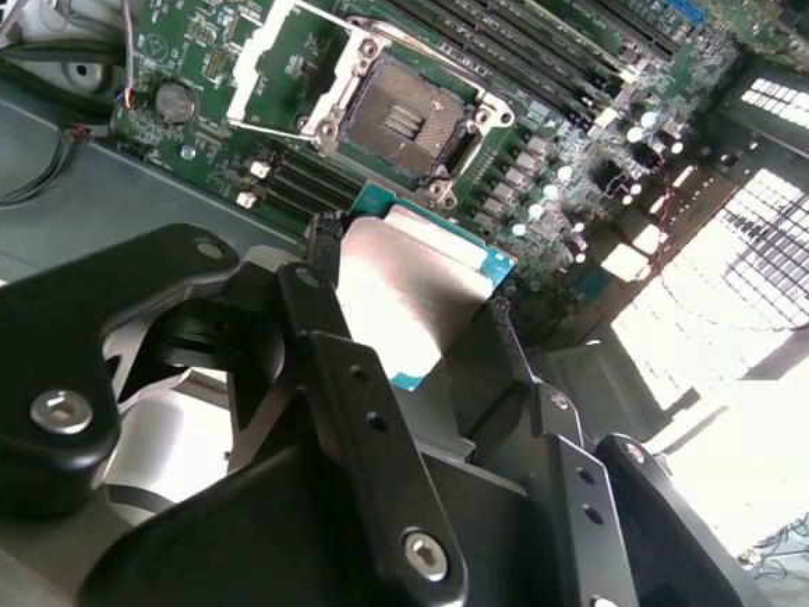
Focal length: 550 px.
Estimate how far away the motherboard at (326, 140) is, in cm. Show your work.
Physical size ≈ 31.4 cm
Edges: (122, 140), (686, 140)
Size in the image = 686 − 122 = 564 px
Depth = focal length × physical size ÷ size in the image = 550 × 31.4 ÷ 564 = 30.6 cm
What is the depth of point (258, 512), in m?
0.066
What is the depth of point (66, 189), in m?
0.265
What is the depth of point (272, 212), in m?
0.332
